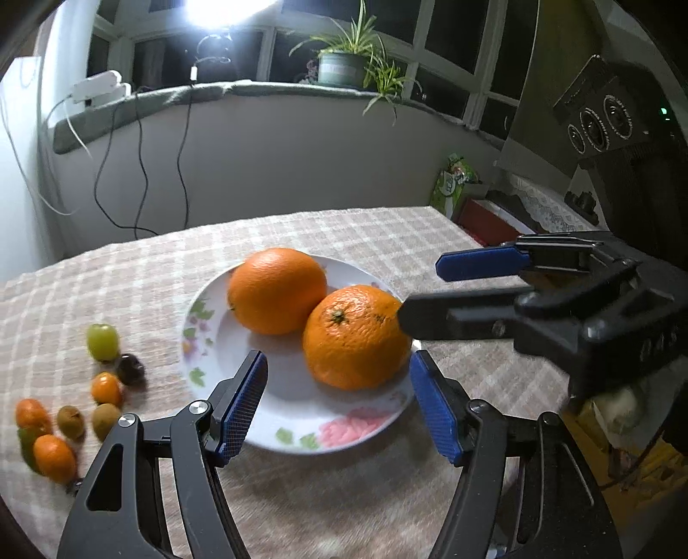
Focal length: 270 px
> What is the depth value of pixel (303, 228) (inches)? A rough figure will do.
roughly 14 inches
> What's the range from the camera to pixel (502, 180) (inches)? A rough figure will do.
roughly 40 inches
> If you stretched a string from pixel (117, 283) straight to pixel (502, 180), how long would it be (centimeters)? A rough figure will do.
roughly 139 centimeters
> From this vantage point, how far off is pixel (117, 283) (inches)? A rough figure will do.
roughly 9 inches
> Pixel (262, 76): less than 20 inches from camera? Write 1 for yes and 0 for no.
0
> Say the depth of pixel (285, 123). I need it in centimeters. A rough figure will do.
roughly 51 centimeters
